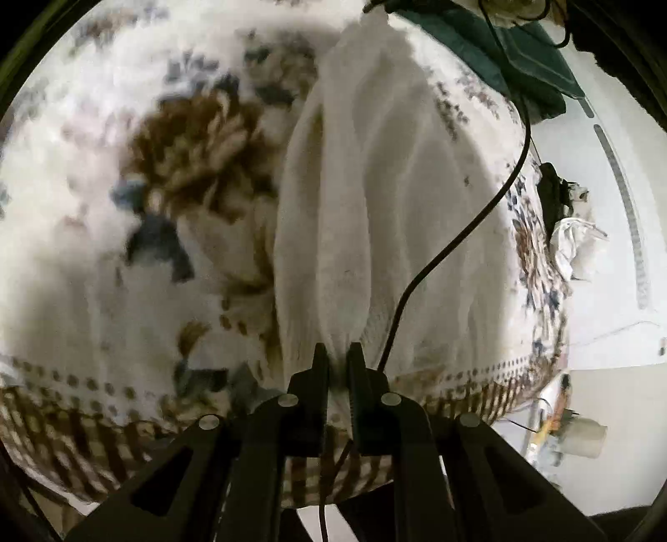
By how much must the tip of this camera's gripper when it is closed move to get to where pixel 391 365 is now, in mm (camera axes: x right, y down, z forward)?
(53, 44, 96)

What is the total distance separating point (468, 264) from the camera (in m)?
0.305

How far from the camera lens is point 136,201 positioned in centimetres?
14.9

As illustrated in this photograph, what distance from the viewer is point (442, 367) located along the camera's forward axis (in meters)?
0.263

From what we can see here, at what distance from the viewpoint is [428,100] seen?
32.5 cm

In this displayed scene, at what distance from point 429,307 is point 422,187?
136 mm

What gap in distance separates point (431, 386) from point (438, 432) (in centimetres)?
21.6

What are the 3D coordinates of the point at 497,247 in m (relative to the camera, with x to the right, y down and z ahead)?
(0.264, -0.056, 0.353)

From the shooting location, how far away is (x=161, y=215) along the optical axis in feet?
0.522

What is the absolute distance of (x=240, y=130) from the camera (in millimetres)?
194

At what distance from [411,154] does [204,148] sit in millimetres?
224

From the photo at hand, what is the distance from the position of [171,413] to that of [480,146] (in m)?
0.600

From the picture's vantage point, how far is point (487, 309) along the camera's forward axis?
315 millimetres

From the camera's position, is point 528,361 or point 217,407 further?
point 528,361

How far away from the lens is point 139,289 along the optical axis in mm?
148

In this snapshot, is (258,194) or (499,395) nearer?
(258,194)

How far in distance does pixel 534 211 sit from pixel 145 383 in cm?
77.2

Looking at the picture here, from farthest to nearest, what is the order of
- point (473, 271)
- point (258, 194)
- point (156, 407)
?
point (473, 271), point (258, 194), point (156, 407)

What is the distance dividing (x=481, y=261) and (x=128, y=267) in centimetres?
40.4

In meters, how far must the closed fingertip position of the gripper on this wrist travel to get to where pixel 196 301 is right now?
0.110

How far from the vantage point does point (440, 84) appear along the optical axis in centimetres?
37.1

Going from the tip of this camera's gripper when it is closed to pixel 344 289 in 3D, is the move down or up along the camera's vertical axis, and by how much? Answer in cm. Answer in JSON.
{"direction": "up", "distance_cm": 3.1}

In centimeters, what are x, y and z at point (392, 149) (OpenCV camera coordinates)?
(6.4, -14.8, 25.5)

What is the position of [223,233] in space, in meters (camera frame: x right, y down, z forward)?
(-0.086, -0.037, 0.182)

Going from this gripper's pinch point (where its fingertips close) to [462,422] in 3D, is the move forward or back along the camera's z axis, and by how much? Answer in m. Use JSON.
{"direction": "back", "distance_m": 0.067}

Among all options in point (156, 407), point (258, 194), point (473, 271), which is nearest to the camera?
point (156, 407)

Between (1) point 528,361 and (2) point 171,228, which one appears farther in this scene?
(1) point 528,361
